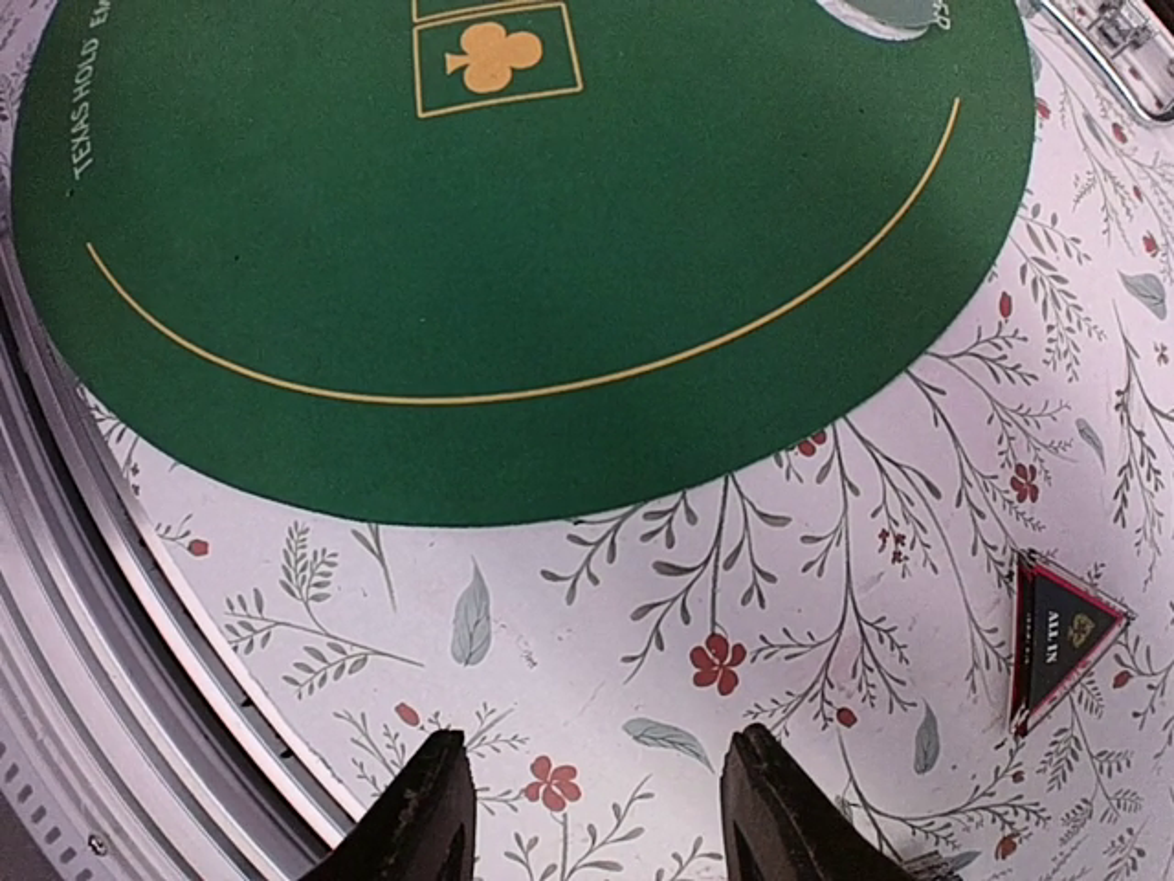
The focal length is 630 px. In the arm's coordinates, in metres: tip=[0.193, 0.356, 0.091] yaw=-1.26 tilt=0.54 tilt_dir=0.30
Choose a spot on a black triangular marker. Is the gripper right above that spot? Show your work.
Black triangular marker: pixel (1066, 624)
Spot straight below the gripper: (594, 644)
Error right in the image ≈ 0.166 m
Error up in the image ≈ -0.010 m, ignoring height (the point only appears above the landing spot because of the viewpoint)
Image right, in the arm's axes = (cos(yaw), sin(yaw)) = (cos(-1.26), sin(-1.26)) = (0.306, -0.952)
Image up, in the arm's axes = (-sin(yaw), cos(yaw)) = (0.952, 0.306)
Move = error right · image right + error up · image up = 0.166 · (0.306, -0.952) + (-0.010) · (0.952, 0.306) = (0.041, -0.161) m
Target = tip + move = (0.193, 0.356) + (0.041, -0.161) = (0.234, 0.195) m
Length of the move = √(0.041² + (-0.161)²) = 0.166 m
Lined up (within 0.02 m)? 0.166 ≥ 0.02, so no
